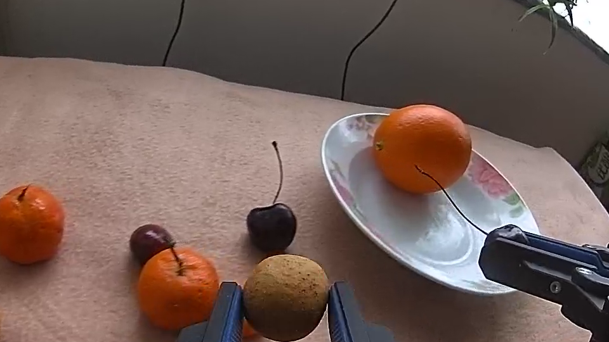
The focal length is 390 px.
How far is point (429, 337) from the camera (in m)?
0.195
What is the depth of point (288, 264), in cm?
11.9
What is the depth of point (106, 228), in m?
0.195
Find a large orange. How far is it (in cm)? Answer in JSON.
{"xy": [425, 137], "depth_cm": 24.9}
